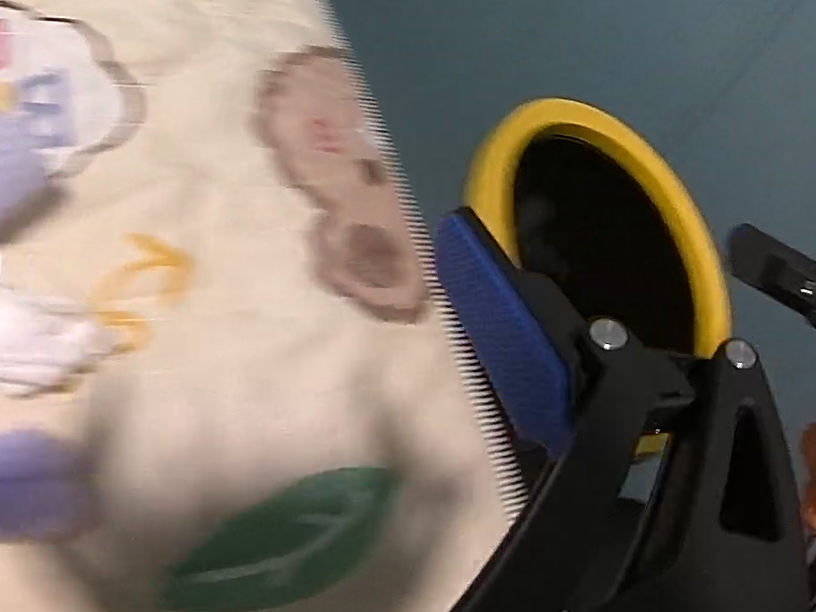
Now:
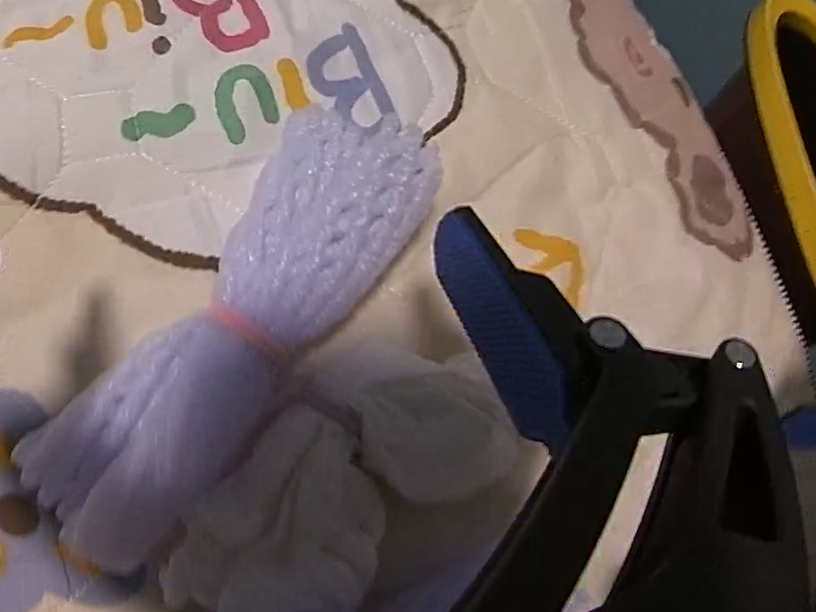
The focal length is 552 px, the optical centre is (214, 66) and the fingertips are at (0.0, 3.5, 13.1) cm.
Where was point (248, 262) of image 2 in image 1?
out of view
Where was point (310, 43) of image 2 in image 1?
[27, 76]
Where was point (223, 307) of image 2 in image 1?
out of view
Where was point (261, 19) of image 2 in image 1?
[3, 55]
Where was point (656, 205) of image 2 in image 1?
[283, 250]
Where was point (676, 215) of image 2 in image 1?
[303, 264]
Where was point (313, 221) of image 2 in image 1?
out of view
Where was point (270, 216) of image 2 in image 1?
out of view
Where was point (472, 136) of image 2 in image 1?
[119, 160]
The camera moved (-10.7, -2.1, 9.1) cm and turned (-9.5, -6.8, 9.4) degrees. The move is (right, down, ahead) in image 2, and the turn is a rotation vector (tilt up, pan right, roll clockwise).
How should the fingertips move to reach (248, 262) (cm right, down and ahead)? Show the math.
Same point in image 1: out of view, so can't triangulate
Depth by eye ≈ 14.4 cm
Right of the camera ≈ 0.9 cm
Down from the camera ≈ 5.4 cm
From the fingertips = (right, down, depth) − fingertips = (0.9, 5.4, 14.4) − (0.0, 3.5, 13.1) = (0.9, 1.9, 1.3) cm
Is that point where the fingertips would close? no
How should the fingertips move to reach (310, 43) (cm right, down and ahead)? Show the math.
Same point in image 1: (27, 76)
Lens distortion: small
With the camera's turn undone = (27, 76) rotated by (9.5, 6.8, -9.4) degrees = (93, 10)
Disparity in x = 93 − 310 = -217 px
Pixels from centre = 93 − 214 = -121 px
Depth = (focal length × move right − pixels from centre × move ahead) ÷ disparity = (552 × (-10.7) − (-121) × 9.1) ÷ (-217) = (-5906.4 − (-1101.1)) ÷ (-217) = -4805.3 ÷ (-217) = 22.1 cm
Right of the camera = (x − centre x) × depth ÷ focal length = (310 − 214) × 22.1 ÷ 552 = 3.8 cm
Down from the camera = (y − centre y) × depth ÷ focal length = (43 − 66) × 22.1 ÷ 552 = -0.9 cm
From the fingertips = (right, down, depth) − fingertips = (3.8, -0.9, 22.1) − (0.0, 3.5, 13.1) = (3.8, -4.4, 9.0) cm
Is that point where the fingertips would close? no
